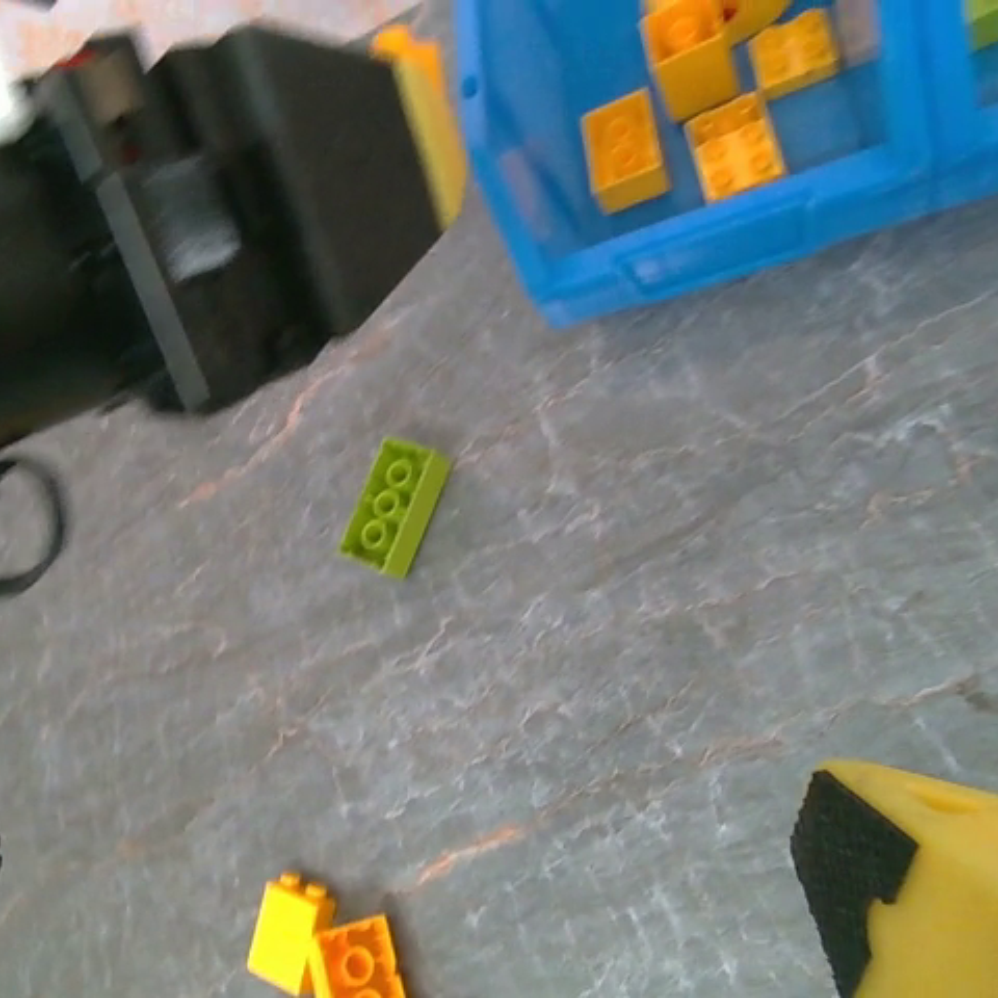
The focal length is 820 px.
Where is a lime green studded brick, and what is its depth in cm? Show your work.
Pixel: (408, 477)
Edges: (371, 566), (419, 448)
Span in pixels = √((419 - 371)² + (566 - 448)²) = 127 px
Real span ≈ 6.3 cm
Depth = focal length · real span / span in pixels = 820 · 6.3 / 127 = 40.7 cm
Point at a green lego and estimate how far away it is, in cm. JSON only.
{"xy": [990, 32], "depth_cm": 32.5}
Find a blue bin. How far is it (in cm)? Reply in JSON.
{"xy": [926, 123], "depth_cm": 27.2}
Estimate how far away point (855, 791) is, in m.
0.082
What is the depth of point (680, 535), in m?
0.341
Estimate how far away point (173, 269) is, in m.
0.132
